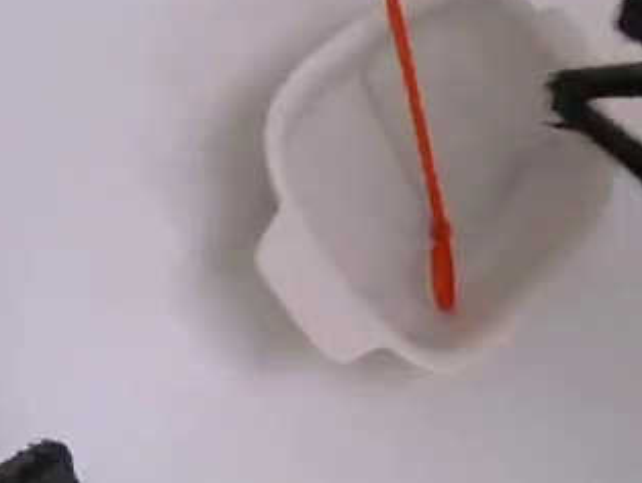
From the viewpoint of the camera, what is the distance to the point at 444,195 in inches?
15.35

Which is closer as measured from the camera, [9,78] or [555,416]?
[9,78]

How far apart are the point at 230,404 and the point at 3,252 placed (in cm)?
9.6

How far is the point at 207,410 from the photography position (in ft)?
1.021

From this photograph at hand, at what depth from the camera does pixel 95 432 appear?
0.291 metres

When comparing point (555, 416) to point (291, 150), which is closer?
point (291, 150)

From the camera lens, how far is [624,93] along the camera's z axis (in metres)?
0.246

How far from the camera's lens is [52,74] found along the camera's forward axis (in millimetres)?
311

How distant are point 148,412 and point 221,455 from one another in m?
0.032

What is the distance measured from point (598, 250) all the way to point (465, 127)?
0.112 meters

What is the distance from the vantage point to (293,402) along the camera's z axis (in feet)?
1.078

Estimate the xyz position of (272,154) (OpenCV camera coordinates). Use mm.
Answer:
(-17, -32, 302)

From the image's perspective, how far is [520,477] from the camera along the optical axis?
1.236 feet

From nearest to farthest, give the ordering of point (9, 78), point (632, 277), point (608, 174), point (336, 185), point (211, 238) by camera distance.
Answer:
point (9, 78)
point (211, 238)
point (336, 185)
point (608, 174)
point (632, 277)

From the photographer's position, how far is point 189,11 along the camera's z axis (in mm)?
345

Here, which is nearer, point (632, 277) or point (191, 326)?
point (191, 326)

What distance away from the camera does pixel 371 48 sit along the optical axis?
14.15 inches

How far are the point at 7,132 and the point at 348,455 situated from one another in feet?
0.582

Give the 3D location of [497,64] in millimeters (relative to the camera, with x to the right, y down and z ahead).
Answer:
(94, -94, 413)

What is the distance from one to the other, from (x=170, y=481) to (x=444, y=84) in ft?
0.749

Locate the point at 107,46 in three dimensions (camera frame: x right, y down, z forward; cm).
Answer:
(-8.1, -7.6, 32.4)

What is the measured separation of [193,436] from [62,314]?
0.208 ft

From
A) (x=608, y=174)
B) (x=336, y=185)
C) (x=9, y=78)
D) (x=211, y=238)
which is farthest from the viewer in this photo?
(x=608, y=174)
